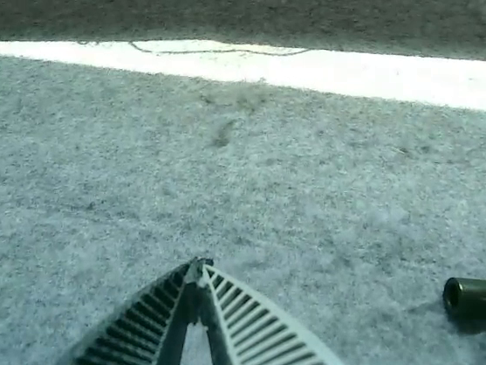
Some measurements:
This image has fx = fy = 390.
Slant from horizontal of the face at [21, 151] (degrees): 0
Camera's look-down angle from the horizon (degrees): 50
